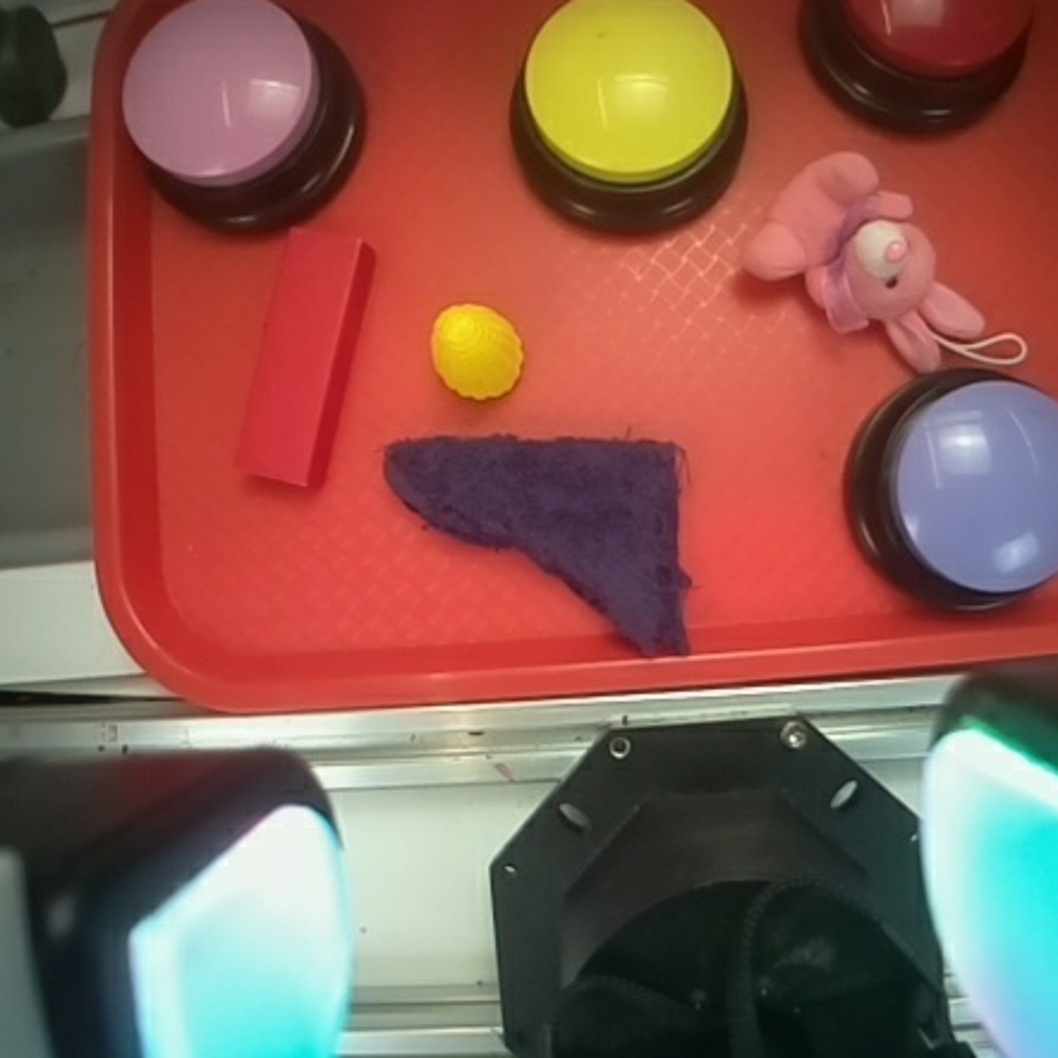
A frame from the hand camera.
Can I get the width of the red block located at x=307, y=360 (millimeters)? Approximately 34 millimeters.
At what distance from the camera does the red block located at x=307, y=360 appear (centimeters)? Looks like 28.8 centimeters.
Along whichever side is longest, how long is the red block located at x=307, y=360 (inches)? 3.7 inches, roughly.
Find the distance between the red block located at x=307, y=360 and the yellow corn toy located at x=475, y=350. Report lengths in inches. It's about 2.6 inches.
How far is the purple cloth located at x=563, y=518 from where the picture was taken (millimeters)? The purple cloth located at x=563, y=518 sits about 291 millimeters away.
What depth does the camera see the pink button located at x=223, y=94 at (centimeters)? Approximately 27.2 centimeters.
